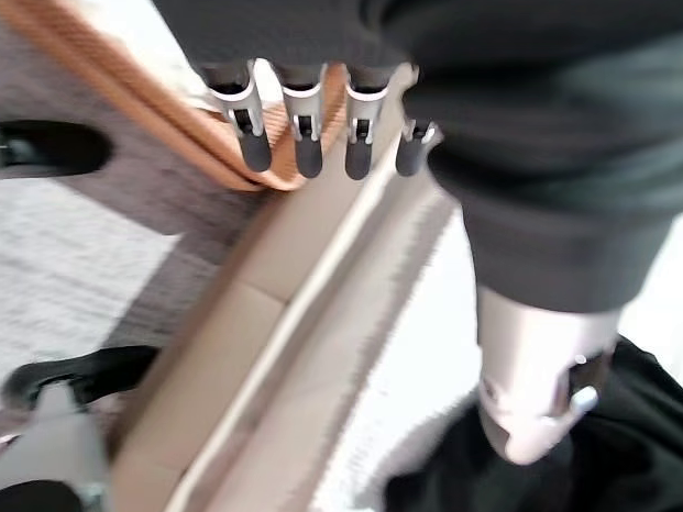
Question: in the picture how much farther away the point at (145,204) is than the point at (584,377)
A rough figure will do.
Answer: 17 inches

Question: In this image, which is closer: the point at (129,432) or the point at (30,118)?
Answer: the point at (129,432)

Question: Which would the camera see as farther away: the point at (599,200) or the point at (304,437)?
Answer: the point at (304,437)

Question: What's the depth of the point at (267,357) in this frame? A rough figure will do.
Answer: 16 inches

